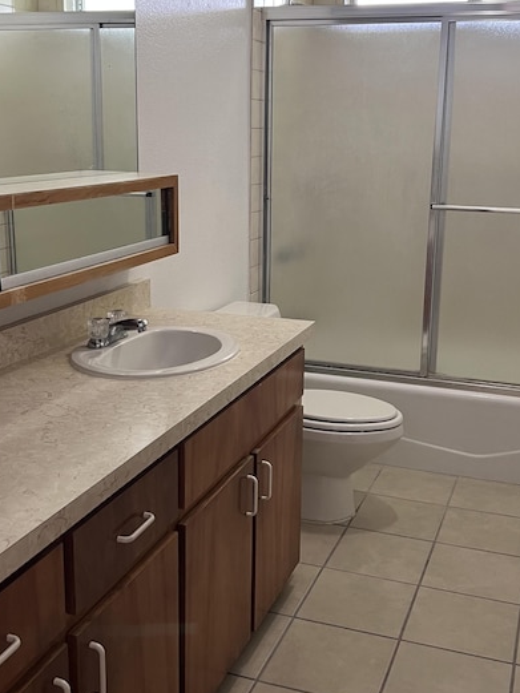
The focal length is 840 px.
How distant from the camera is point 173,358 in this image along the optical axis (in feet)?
7.67

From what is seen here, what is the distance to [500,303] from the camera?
3.45 m

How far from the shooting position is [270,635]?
2.40m

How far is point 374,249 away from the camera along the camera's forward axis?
11.7 feet

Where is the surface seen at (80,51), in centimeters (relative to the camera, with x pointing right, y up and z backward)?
(-47, 77, -216)

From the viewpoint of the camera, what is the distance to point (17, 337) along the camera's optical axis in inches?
80.0

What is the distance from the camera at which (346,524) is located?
10.0 ft

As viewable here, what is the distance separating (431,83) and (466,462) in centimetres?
157

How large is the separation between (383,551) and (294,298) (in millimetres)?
1284

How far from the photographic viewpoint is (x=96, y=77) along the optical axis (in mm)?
2229

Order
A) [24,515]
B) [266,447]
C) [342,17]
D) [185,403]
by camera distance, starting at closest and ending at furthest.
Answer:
[24,515] < [185,403] < [266,447] < [342,17]

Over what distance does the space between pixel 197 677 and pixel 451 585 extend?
1.07 meters

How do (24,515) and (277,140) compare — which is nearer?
(24,515)

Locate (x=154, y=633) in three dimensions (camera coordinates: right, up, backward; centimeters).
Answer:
(-20, -55, -166)

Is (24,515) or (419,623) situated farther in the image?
(419,623)

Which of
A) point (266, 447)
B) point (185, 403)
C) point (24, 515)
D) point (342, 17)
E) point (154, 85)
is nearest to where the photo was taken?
point (24, 515)

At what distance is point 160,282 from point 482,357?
150 cm

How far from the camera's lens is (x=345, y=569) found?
2.75 m

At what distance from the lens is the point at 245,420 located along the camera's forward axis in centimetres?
202

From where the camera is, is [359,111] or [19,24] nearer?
[19,24]

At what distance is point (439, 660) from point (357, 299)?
1.72 meters

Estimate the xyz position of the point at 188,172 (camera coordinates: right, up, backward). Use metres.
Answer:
(-0.25, 0.60, -2.88)

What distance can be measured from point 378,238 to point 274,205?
48cm
